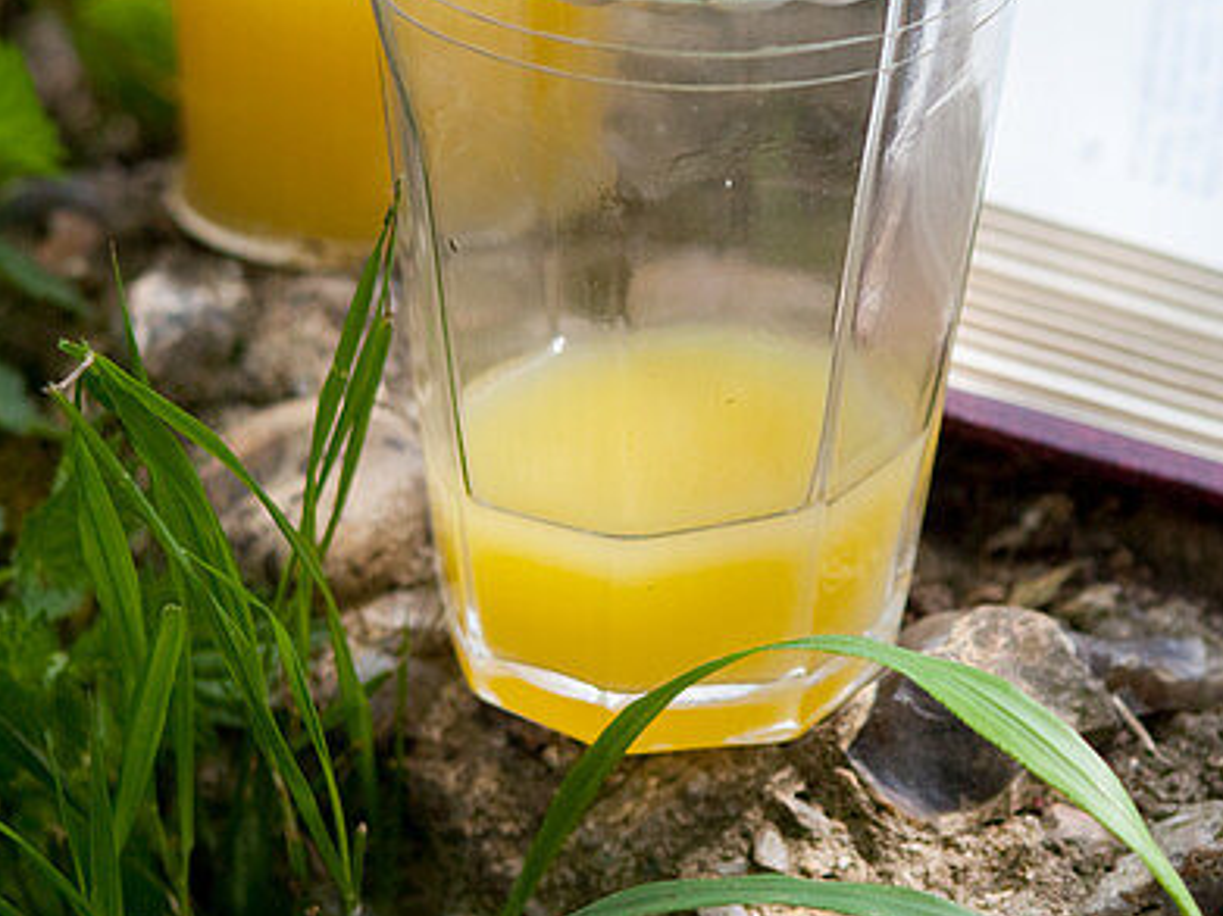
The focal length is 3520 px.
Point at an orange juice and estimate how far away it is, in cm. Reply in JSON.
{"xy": [677, 526], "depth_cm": 39.7}
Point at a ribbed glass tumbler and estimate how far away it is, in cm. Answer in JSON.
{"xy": [686, 129], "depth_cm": 38.4}
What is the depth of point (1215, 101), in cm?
50.3
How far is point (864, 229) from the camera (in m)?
0.395
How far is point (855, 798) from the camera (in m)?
0.420
